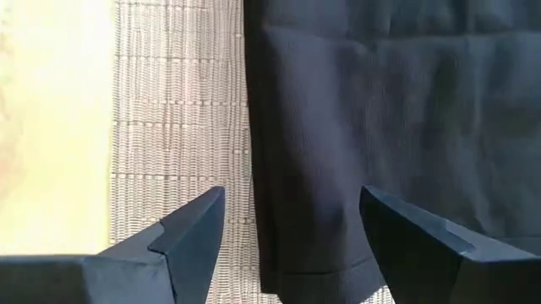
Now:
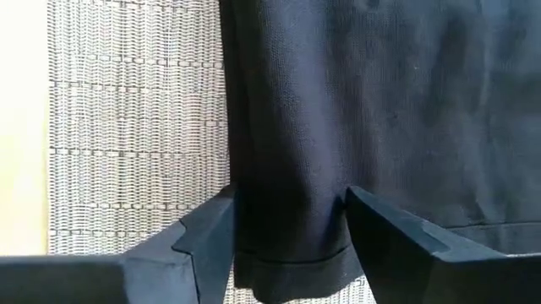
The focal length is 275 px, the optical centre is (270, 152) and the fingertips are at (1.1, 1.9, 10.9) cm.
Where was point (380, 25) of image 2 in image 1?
[380, 66]
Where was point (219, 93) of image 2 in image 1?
[244, 126]
